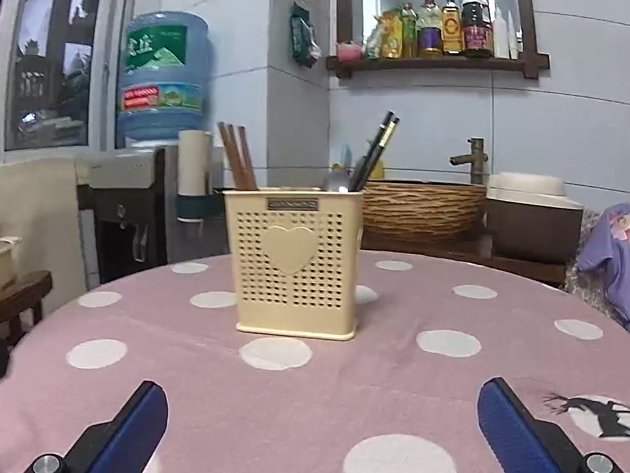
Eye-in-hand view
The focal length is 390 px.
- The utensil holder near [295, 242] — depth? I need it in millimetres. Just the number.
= 388
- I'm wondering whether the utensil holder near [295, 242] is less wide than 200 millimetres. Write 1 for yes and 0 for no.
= 1
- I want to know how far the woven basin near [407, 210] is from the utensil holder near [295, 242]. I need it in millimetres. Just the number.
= 566
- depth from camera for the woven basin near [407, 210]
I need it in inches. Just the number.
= 35.2
